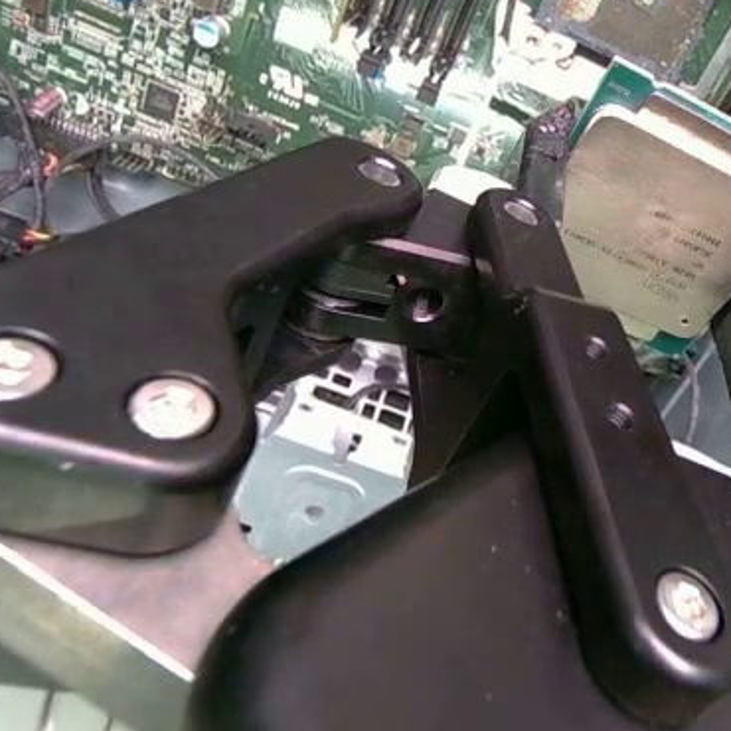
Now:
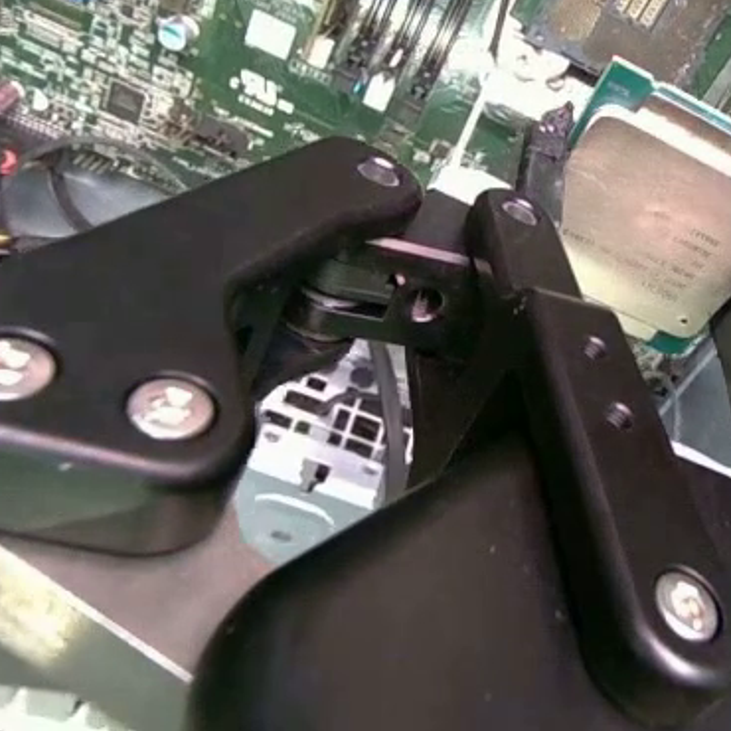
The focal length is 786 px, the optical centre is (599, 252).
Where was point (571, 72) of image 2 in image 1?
[579, 51]
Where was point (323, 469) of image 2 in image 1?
[356, 438]
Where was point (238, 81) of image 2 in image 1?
[266, 77]
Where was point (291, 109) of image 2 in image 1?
[316, 102]
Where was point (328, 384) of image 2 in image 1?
[354, 380]
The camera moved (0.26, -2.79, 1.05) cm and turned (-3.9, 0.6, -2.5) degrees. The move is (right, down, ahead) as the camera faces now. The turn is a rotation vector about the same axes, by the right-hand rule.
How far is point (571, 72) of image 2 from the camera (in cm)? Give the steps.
Match in image 1: (579, 51)
Lens distortion: small
Corrected for the turn = (579, 51) rotated by (3.9, -0.6, 2.5) degrees = (580, -8)
Shift in y = -8 - 72 = -80 px
Pixels from centre = -8 - 252 = -260 px
Depth = (focal length * move down - pixels from centre * move ahead) / shift = (786 * (-2.79) - (-260) * 1.05) / (-80) = (-2192.94 - (-273)) / (-80) = -1919.94 / (-80) = 24.0 cm
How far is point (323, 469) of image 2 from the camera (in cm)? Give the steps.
Match in image 1: (356, 438)
Lens distortion: small
Corrected for the turn = (356, 438) rotated by (3.9, -0.6, 2.5) degrees = (344, 372)
Shift in y = 372 - 469 = -97 px
Pixels from centre = 372 - 252 = 120 px
Depth = (focal length * move down - pixels from centre * move ahead) / shift = (786 * (-2.79) - 120 * 1.05) / (-97) = (-2192.94 - 126) / (-97) = -2318.94 / (-97) = 23.9 cm
